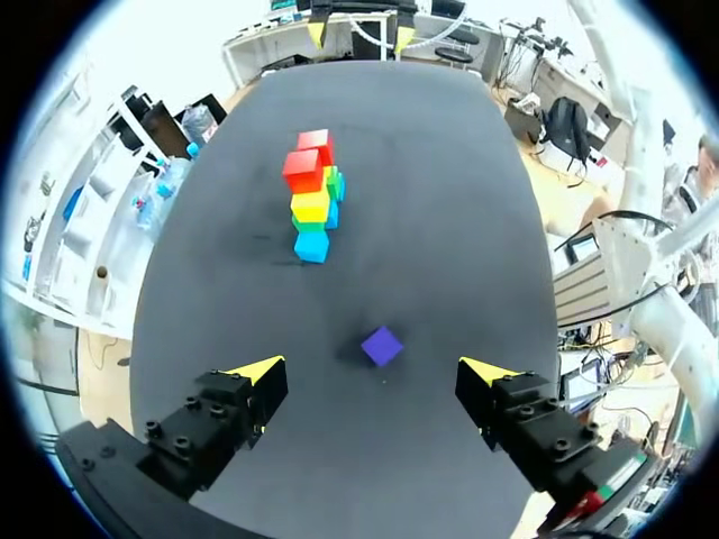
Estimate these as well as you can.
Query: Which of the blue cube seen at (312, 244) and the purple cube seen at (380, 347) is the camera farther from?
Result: the blue cube
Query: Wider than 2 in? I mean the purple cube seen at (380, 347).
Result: no
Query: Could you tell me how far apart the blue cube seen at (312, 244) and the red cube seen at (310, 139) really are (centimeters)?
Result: 11.5 cm
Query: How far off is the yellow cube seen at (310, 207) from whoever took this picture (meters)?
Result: 0.212 m
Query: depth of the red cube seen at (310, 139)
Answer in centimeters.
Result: 20.1 cm
